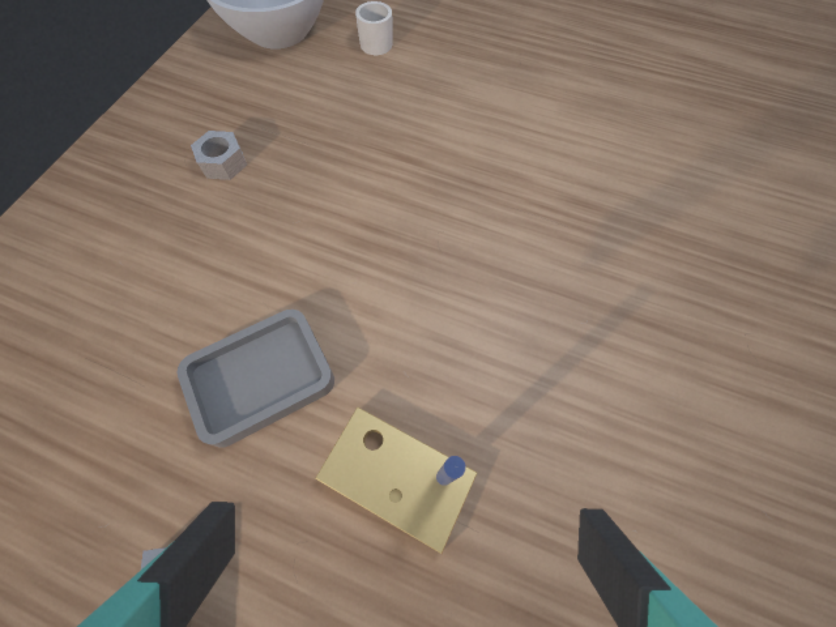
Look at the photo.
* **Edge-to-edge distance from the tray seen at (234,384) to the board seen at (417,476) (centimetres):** 2.1 cm
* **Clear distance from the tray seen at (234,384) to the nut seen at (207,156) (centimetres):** 13.1 cm
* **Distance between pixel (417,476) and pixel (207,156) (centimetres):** 28.1 cm
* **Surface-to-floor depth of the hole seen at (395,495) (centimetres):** 0.4 cm
